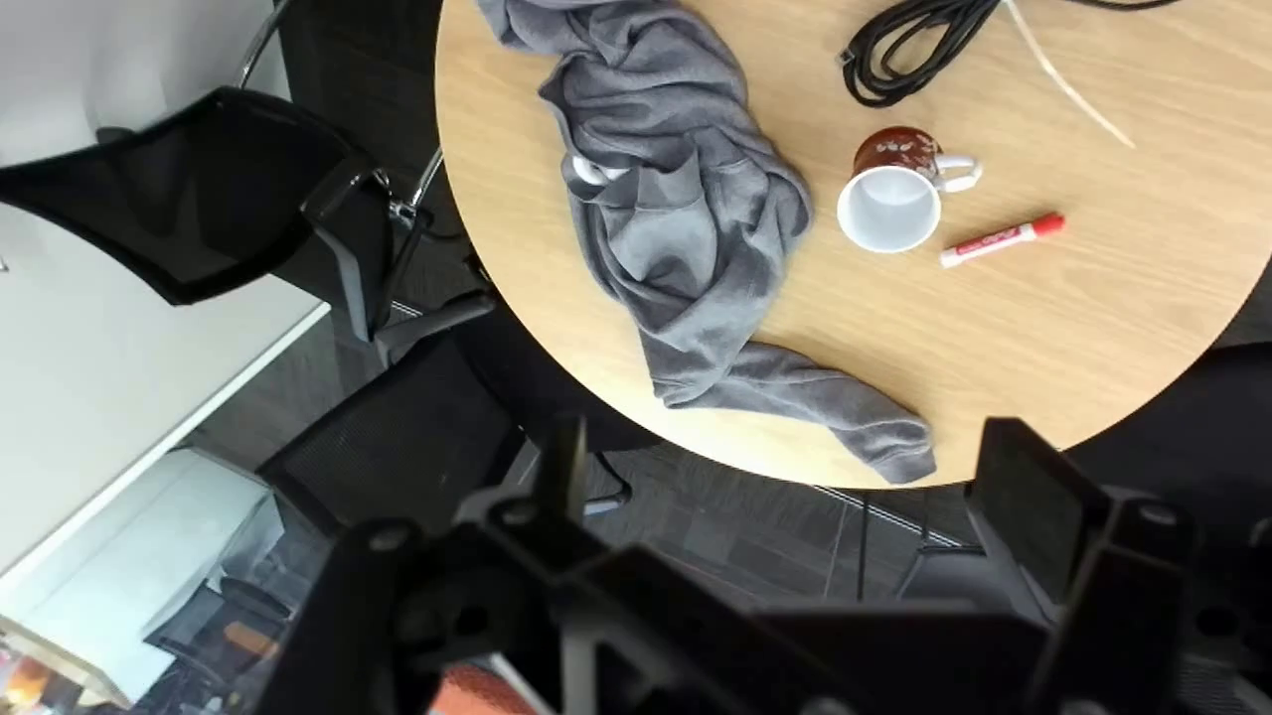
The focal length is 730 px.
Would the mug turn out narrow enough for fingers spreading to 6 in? yes
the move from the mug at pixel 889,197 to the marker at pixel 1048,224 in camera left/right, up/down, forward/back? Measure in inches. 6 to the right, then 1 down, then 1 back
